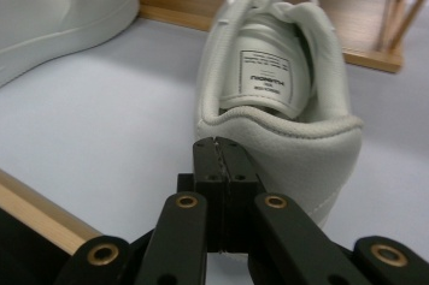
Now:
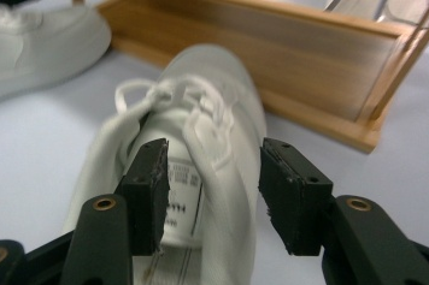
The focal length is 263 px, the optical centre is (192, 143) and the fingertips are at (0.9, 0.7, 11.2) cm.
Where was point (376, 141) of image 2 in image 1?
[401, 63]
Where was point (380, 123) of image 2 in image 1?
[400, 51]
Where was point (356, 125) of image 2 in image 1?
[379, 53]
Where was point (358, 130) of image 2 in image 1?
[383, 56]
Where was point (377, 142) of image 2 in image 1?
[403, 62]
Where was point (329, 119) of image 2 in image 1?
[355, 50]
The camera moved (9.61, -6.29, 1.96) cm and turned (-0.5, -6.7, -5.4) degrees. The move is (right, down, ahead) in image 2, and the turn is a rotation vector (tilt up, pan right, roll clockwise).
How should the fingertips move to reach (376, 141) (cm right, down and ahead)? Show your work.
Same point in image 1: (401, 63)
Lens distortion: small
Corrected for the turn = (401, 63) rotated by (0.5, 6.7, 5.4) degrees = (465, 75)
Shift in x = 465 − 376 = 89 px
Pixels from centre = 465 − 192 = 273 px
Depth = (focal length × move right − pixels from centre × move ahead) ÷ shift = (263 × 9.61 − 273 × 1.96) ÷ 89 = (2527.43 − 535.08) ÷ 89 = 1992.35 ÷ 89 = 22.4 cm
Right of the camera ≈ 15.8 cm
Down from the camera ≈ -0.2 cm
From the fingertips = (right, down, depth) − fingertips = (15.8, -0.2, 22.4) − (0.9, 0.7, 11.2) = (14.9, -0.9, 11.2) cm
Would the fingertips close on that exact spot? no
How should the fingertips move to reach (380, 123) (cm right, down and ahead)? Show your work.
Same point in image 1: (400, 51)
Lens distortion: small
Corrected for the turn = (400, 51) rotated by (0.5, 6.7, 5.4) degrees = (465, 62)
Shift in x = 465 − 380 = 85 px
Pixels from centre = 465 − 192 = 273 px
Depth = (focal length × move right − pixels from centre × move ahead) ÷ shift = (263 × 9.61 − 273 × 1.96) ÷ 85 = (2527.43 − 535.08) ÷ 85 = 1992.35 ÷ 85 = 23.4 cm
Right of the camera ≈ 16.9 cm
Down from the camera ≈ -1.9 cm
From the fingertips = (right, down, depth) − fingertips = (16.9, -1.9, 23.4) − (0.9, 0.7, 11.2) = (16.0, -2.6, 12.2) cm
Would the fingertips close on that exact spot? no
